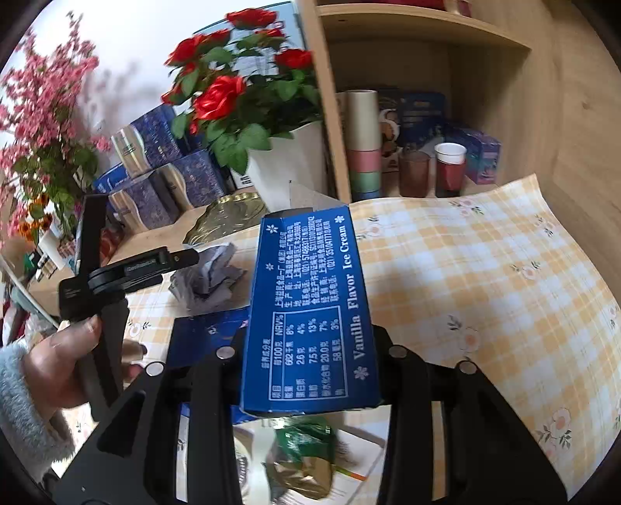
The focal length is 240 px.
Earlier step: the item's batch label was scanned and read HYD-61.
### Measure the spot at pixel (348, 127) to the point at (311, 311), straight line. Use cm.
36.1cm

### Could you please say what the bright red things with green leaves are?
Red roses

### Who is nearer to the camera, the spot at pixel (336, 175) or the point at (311, 311)?
The point at (311, 311)

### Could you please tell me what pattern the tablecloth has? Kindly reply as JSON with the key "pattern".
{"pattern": "checked with small flowers"}

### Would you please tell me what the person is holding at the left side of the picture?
It is a black hand-held device with a grip.

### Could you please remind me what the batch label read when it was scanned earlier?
The batch label read HYD-61.

